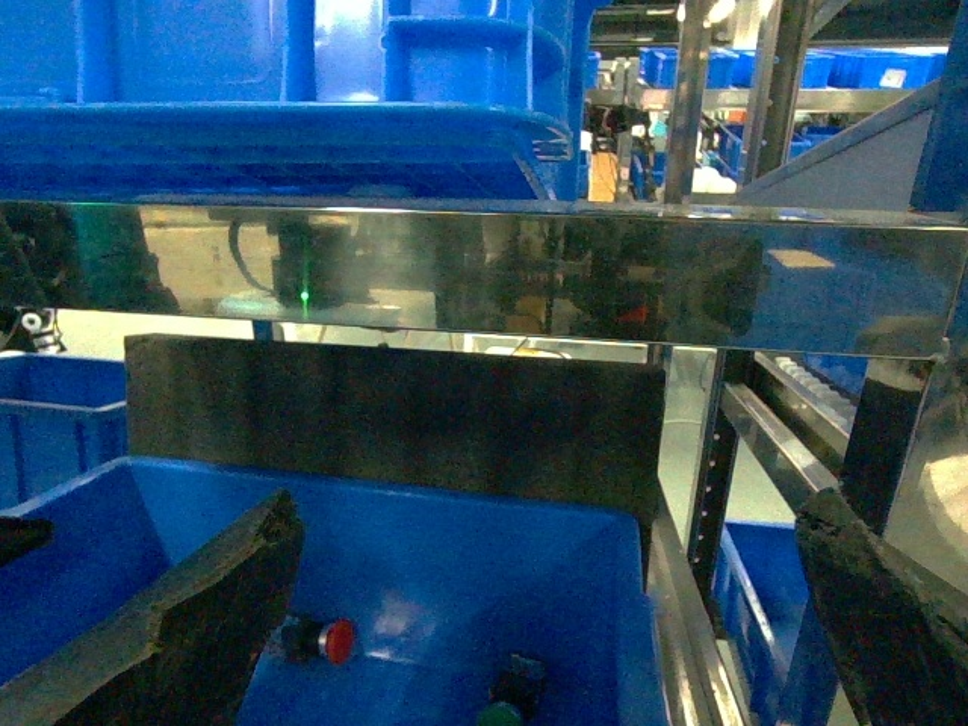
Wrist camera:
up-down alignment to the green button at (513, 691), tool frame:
39 cm down
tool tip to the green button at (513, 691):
44 cm
